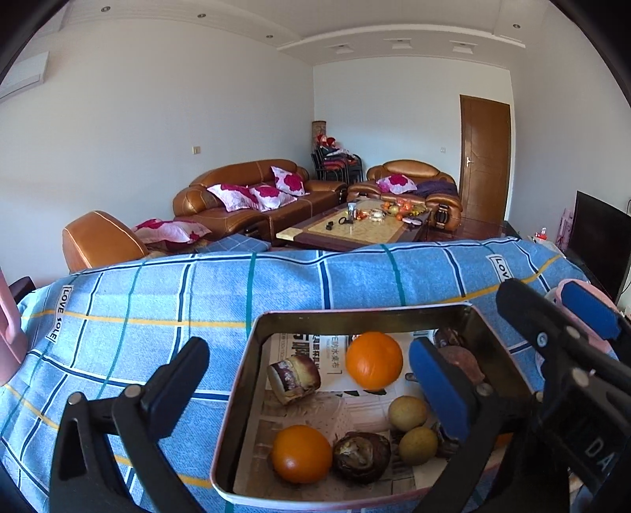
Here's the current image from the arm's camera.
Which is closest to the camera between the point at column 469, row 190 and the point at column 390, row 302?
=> point at column 390, row 302
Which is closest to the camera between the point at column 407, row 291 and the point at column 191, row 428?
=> point at column 191, row 428
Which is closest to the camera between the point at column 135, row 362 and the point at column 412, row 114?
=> point at column 135, row 362
